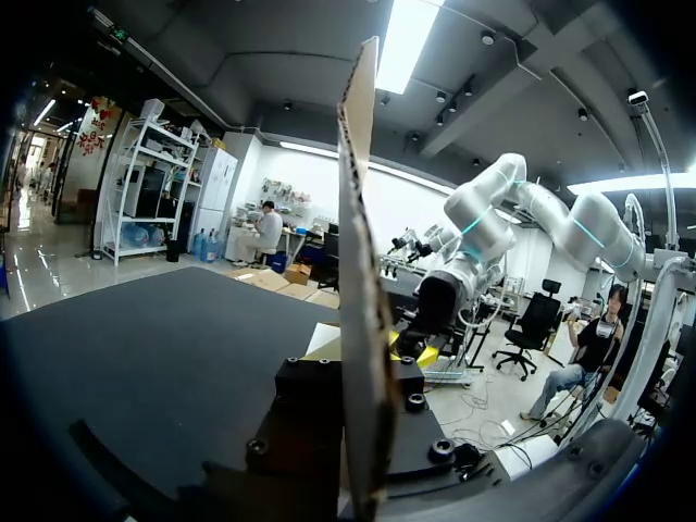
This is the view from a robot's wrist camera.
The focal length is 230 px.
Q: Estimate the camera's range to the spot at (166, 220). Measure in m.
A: Estimated at 2.52 metres.
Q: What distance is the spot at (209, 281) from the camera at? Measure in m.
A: Its depth is about 0.60 metres.
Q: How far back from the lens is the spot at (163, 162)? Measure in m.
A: That's 2.27 metres.
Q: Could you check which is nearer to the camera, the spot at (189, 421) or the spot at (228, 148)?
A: The spot at (189, 421) is closer.
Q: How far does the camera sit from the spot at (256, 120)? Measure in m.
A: Looks like 4.13 metres.
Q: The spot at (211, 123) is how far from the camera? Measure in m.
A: Depth: 3.81 metres.
